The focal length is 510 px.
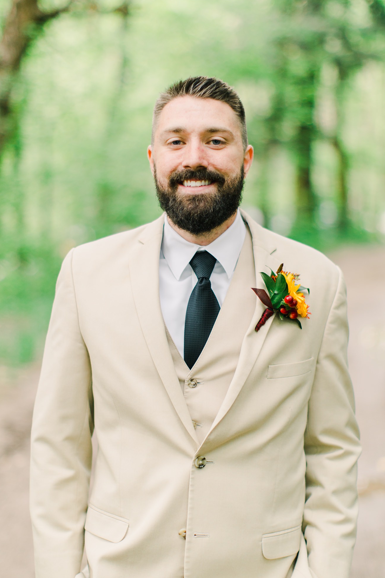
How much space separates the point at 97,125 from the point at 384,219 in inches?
327

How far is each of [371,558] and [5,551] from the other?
225 cm

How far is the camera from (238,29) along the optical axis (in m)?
7.77

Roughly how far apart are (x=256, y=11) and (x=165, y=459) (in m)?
7.91

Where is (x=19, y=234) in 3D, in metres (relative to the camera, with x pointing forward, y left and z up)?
(6.67, 2.27, 0.72)

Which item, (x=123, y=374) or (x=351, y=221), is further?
(x=351, y=221)

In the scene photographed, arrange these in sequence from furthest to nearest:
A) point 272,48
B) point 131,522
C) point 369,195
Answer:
1. point 369,195
2. point 272,48
3. point 131,522

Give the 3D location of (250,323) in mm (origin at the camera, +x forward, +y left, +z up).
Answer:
(1565, -179, -108)

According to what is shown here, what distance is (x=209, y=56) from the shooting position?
7.53 metres

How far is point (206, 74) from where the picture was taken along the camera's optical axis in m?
7.49

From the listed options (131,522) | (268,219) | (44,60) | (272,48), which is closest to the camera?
(131,522)

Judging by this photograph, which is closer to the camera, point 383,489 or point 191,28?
point 383,489

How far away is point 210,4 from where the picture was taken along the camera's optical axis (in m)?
7.57

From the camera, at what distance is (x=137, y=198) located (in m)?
7.45

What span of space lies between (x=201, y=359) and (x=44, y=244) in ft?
19.2

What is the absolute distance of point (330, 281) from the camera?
1.71m

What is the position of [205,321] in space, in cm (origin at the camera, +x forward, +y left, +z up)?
(157, -4, -10)

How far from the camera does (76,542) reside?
62.0 inches

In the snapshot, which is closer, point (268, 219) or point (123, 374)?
point (123, 374)

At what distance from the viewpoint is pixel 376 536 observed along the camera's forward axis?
125 inches

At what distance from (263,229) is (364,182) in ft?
49.3

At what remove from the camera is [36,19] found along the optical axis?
20.9 ft

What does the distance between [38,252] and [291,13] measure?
5.27m
